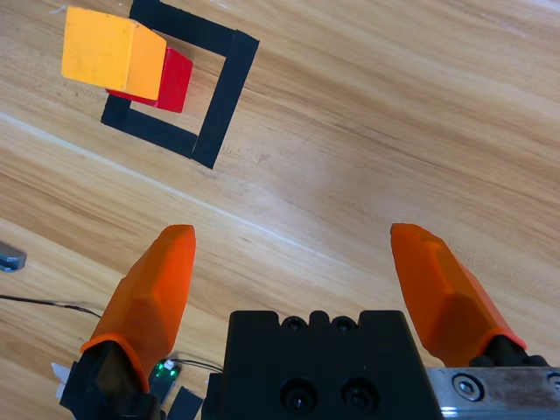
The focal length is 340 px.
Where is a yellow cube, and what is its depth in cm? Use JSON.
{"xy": [114, 52], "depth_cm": 18.7}
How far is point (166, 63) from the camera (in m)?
0.224
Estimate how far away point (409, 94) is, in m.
0.243
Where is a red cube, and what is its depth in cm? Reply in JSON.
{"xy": [178, 66], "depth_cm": 23.9}
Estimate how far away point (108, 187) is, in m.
0.290
